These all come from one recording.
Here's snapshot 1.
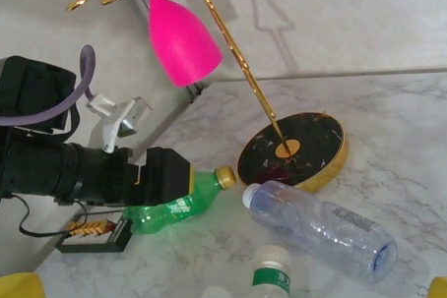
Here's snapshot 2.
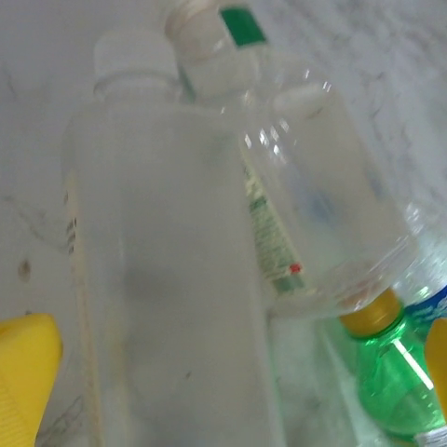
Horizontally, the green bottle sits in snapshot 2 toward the right.
